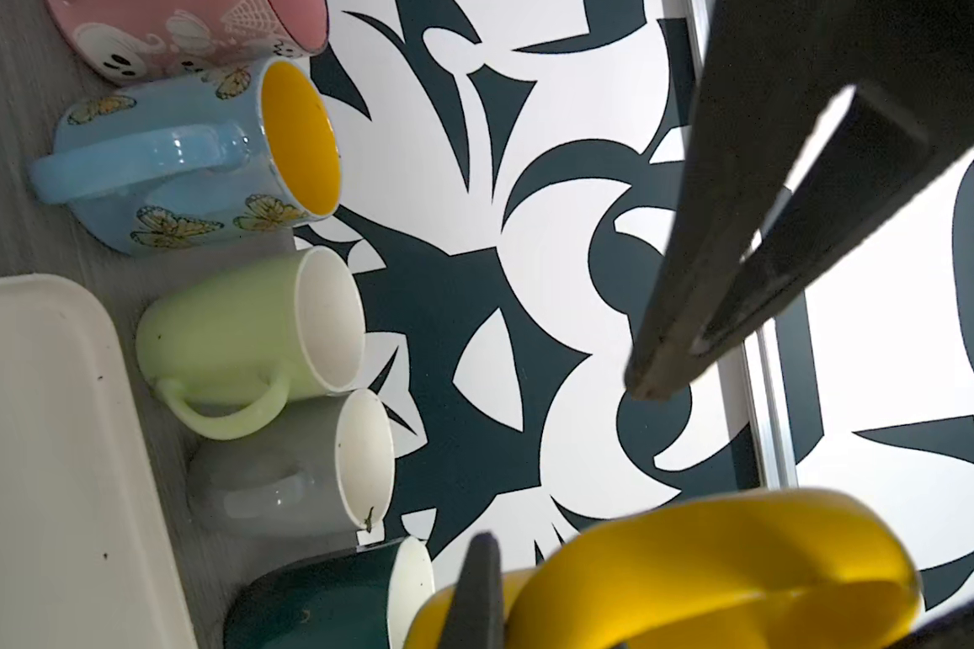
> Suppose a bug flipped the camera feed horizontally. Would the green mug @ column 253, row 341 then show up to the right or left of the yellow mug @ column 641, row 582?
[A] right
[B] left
[A]
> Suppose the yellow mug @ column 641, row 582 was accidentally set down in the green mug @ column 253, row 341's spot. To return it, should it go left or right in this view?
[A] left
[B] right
[B]
